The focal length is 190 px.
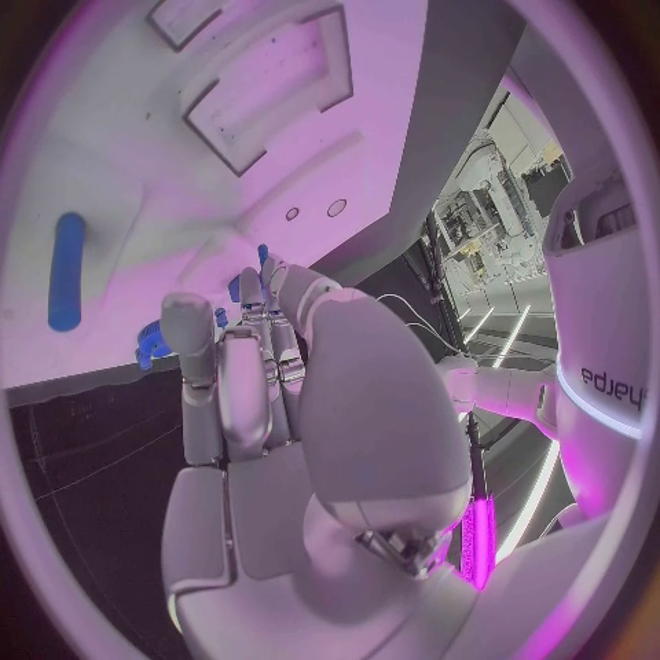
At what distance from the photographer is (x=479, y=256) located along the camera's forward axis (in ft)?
8.899

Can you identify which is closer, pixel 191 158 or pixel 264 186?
pixel 191 158

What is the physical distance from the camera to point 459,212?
2622 mm

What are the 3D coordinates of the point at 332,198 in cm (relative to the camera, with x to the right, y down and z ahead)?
(0.8, -10.0, 16.0)

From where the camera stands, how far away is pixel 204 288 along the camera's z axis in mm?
163

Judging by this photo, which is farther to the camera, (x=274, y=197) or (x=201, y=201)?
(x=274, y=197)

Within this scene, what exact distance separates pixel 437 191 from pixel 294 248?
29.4 cm

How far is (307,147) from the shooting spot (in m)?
0.097

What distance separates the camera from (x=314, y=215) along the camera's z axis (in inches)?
6.62

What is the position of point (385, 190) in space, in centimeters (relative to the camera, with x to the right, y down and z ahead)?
(7.7, -13.8, 19.9)

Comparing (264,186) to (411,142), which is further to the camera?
(411,142)

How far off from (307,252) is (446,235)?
3.043 meters

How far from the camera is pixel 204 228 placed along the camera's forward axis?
10.8cm

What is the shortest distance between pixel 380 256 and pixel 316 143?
435mm

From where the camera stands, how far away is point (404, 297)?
676 millimetres

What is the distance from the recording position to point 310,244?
216 millimetres

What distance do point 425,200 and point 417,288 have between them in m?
0.427

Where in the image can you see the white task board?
(165,206)
